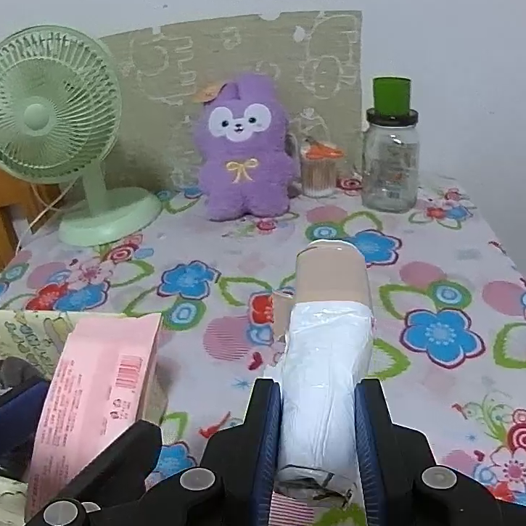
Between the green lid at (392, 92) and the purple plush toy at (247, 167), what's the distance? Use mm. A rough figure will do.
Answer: About 224 mm.
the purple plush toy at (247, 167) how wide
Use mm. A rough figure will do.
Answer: About 126 mm.
